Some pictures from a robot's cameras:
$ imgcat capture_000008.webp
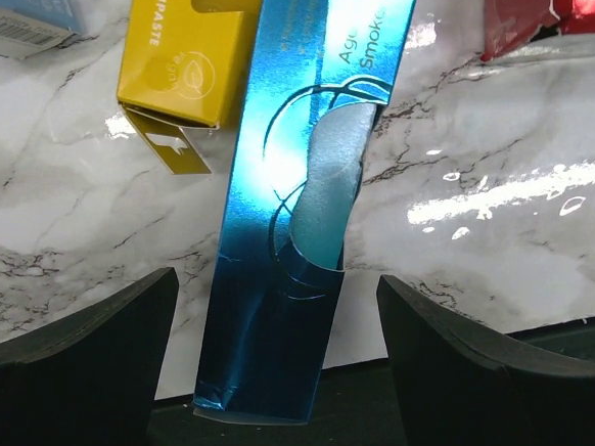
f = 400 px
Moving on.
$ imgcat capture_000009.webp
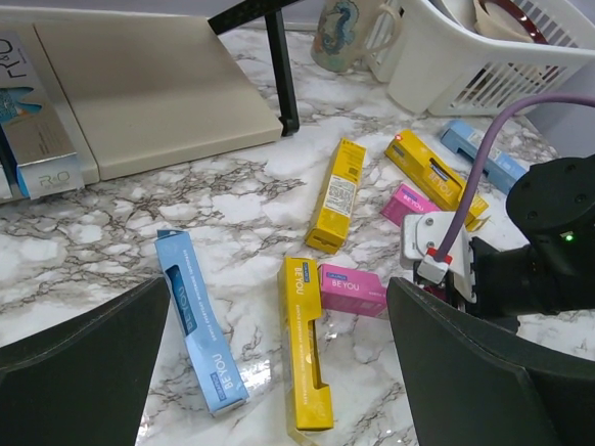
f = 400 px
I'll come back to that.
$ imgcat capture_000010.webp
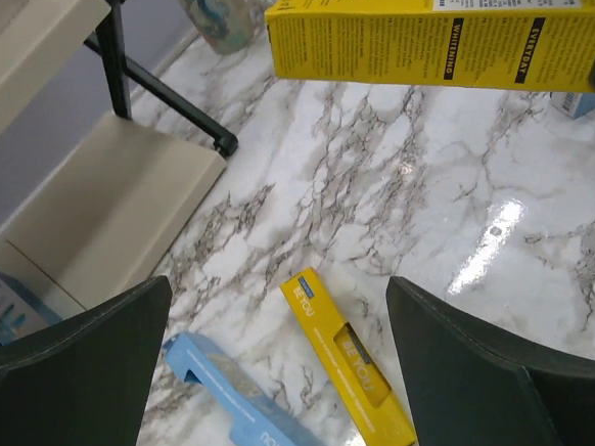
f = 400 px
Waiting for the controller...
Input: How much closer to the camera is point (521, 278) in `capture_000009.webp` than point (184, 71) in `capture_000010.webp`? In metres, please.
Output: 0.314 meters
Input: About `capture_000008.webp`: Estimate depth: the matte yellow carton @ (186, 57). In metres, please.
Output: 0.117 meters
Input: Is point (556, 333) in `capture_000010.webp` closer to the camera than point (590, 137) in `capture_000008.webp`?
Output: no
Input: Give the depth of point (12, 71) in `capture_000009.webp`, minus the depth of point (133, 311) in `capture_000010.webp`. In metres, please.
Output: 0.271 meters
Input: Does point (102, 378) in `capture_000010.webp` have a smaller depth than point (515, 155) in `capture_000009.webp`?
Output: yes
